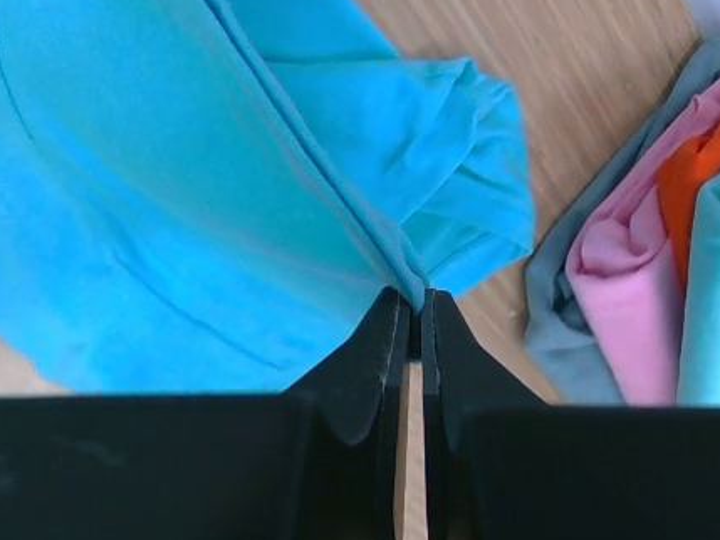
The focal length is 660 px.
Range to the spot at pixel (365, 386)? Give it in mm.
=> 92 millimetres.
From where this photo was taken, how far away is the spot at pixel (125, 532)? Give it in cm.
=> 3.3 centimetres.
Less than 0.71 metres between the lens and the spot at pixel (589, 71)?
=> Yes.
